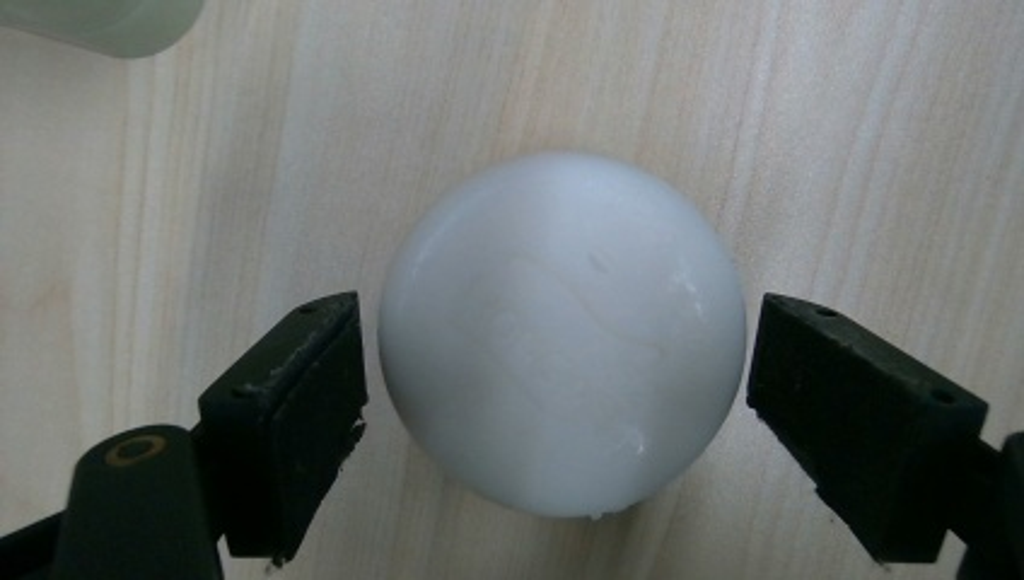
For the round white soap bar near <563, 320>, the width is 6.1 cm.
